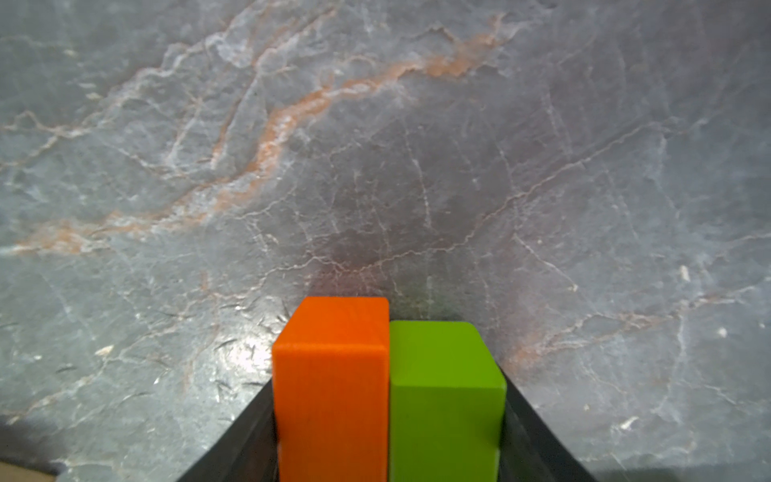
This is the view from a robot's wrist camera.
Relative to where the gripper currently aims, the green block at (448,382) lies 13 mm to the right and 25 mm up.
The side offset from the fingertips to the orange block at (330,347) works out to 17 mm to the left.
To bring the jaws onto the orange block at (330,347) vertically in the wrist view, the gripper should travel 33 mm up.
